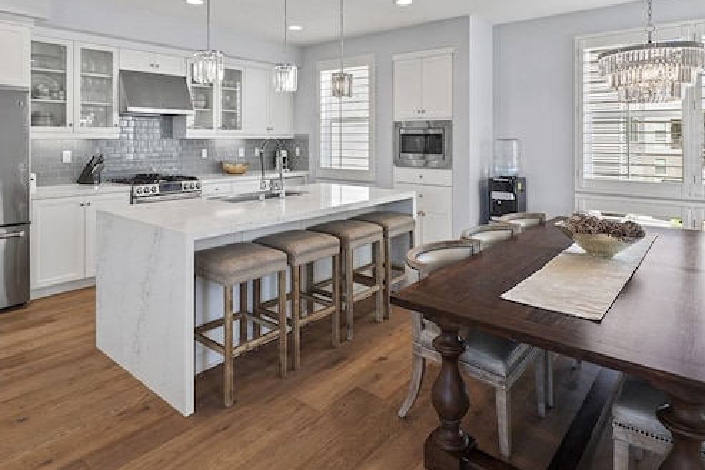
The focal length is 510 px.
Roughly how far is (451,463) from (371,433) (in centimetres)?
47

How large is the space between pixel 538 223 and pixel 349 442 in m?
2.18

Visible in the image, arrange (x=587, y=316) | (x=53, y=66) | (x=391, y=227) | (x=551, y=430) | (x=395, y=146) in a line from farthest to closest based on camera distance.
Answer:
(x=395, y=146), (x=53, y=66), (x=391, y=227), (x=551, y=430), (x=587, y=316)

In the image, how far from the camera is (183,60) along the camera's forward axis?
5575mm

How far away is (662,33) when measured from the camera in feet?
15.0

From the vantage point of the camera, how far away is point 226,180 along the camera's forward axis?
576 centimetres

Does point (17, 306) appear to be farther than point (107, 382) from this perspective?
Yes

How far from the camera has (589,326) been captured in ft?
5.54

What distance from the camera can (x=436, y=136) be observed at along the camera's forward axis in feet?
18.0

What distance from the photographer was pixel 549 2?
15.5ft

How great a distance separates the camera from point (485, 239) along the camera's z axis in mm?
3068

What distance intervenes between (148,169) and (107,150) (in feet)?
1.59

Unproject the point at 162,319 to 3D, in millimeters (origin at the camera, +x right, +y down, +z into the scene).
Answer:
(-1011, 449, 2691)

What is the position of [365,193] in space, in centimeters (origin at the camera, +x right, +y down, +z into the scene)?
(10, -32, 402)

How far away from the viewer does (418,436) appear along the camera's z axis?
2384mm

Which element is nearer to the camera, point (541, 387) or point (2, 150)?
point (541, 387)

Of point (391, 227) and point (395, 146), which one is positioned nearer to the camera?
point (391, 227)

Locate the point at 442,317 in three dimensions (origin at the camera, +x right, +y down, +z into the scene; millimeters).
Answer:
(328, 304, 1872)

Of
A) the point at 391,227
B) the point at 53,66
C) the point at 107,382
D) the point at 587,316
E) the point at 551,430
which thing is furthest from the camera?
the point at 53,66

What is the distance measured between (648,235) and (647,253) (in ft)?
2.06

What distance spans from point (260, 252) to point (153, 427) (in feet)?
3.41

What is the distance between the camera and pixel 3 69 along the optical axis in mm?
3992

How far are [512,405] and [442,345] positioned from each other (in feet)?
2.90
